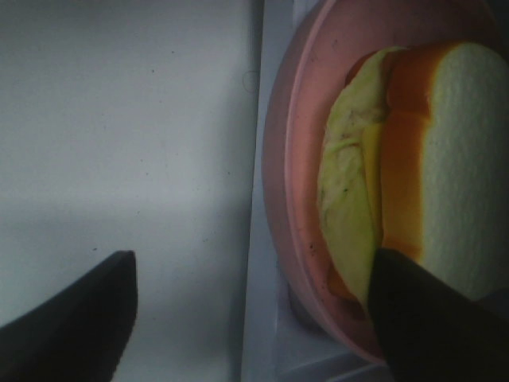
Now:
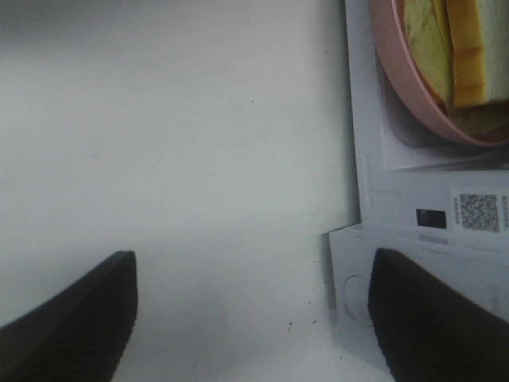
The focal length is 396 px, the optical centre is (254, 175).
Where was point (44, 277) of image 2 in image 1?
out of view
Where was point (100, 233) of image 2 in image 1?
out of view
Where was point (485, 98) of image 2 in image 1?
hidden
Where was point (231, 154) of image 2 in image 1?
hidden
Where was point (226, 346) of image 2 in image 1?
out of view
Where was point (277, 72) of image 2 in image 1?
[148, 207]
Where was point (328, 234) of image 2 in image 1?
out of view
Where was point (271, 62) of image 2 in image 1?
[140, 194]
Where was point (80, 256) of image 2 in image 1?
out of view
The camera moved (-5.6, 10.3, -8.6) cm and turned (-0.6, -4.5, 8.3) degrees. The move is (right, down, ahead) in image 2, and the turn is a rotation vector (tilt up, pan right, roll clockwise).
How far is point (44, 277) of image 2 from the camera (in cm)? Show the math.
Match in image 1: out of view, so can't triangulate
Depth: about 22.9 cm
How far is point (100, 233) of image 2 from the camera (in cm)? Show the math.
Match in image 1: out of view, so can't triangulate
Depth: about 24.4 cm
